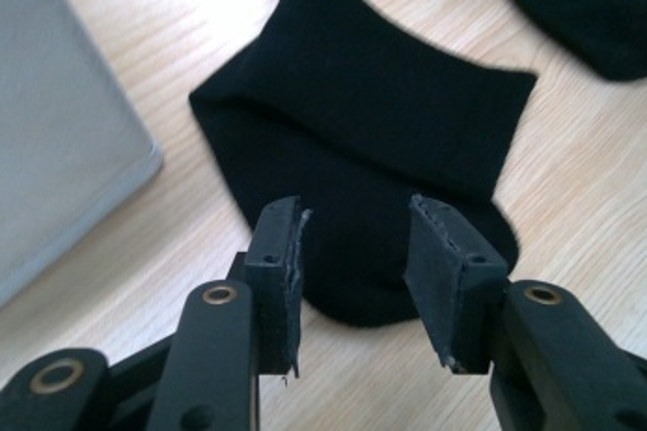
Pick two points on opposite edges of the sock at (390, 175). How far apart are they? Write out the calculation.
Real size ~ 13.8 cm
Edges: (203, 84), (513, 235)
Size in pixels = sqrt((513 - 203)**2 + (235 - 84)**2) = 345 px
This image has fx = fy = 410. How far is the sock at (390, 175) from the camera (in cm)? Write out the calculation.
Depth = focal length * real size / size in pixels = 410 * 13.8 / 345 = 16.4 cm
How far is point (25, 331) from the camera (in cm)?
13.3
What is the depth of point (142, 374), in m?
0.063
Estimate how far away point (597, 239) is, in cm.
15.0
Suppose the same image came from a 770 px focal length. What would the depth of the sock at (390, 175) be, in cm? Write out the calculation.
Depth = focal length * real size / size in pixels = 770 * 13.8 / 345 = 30.8 cm
